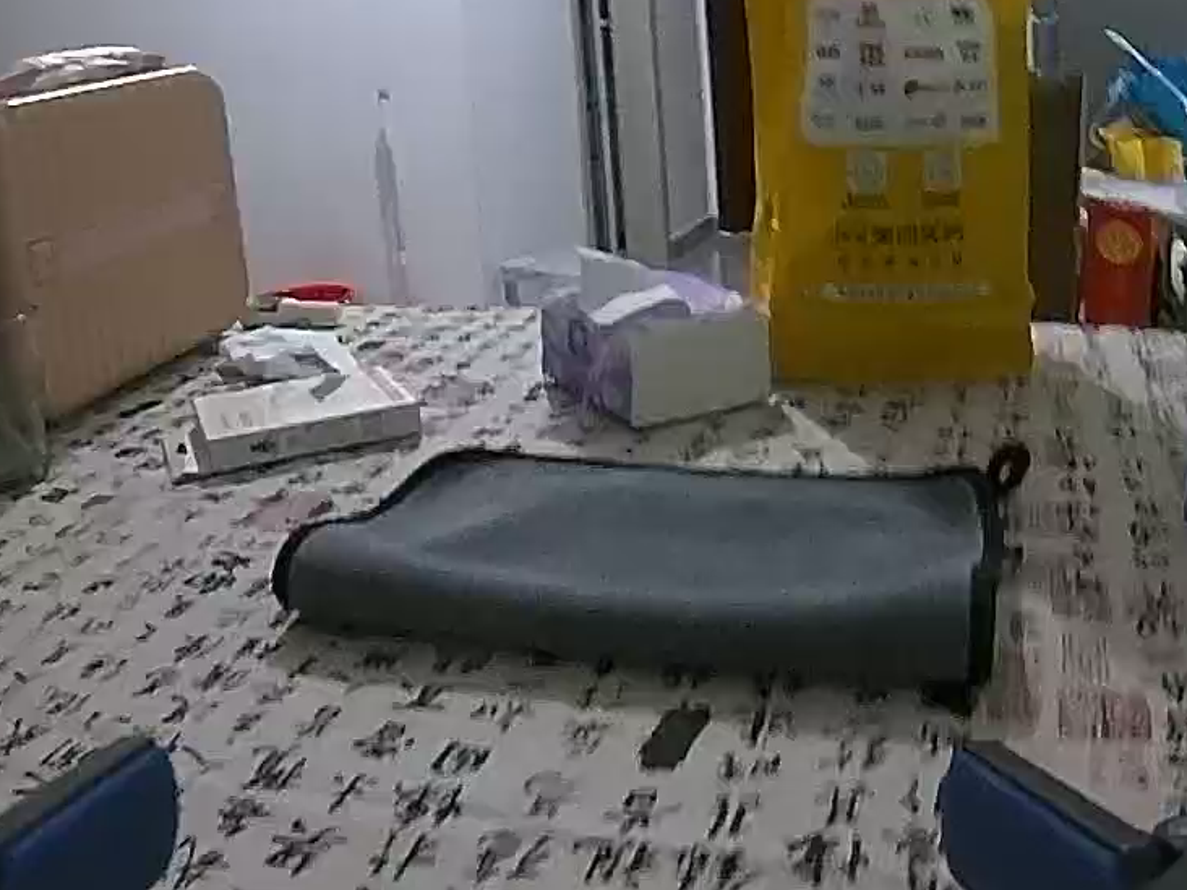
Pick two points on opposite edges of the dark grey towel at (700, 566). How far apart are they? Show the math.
True size ≈ 29.4 cm
Opposite edges: (276, 566), (999, 566)
Size in the image = 999 - 276 = 723 px
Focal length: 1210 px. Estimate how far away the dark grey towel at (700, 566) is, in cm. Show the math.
Distance = focal length × true size / size in the image = 1210 × 29.4 / 723 = 49.2 cm
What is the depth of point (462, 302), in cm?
331.6
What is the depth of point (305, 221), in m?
3.36
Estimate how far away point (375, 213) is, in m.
3.29
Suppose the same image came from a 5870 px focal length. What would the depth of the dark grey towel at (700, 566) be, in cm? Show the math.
Distance = focal length × true size / size in the image = 5870 × 29.4 / 723 = 238.7 cm
